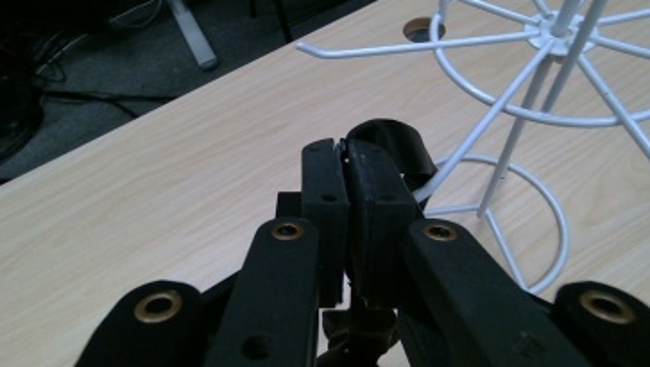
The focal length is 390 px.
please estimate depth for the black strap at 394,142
The depth is 12.9 centimetres.
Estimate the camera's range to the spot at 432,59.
Around 44.0 centimetres.
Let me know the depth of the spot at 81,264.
36.2 centimetres.
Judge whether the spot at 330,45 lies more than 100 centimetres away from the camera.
No.
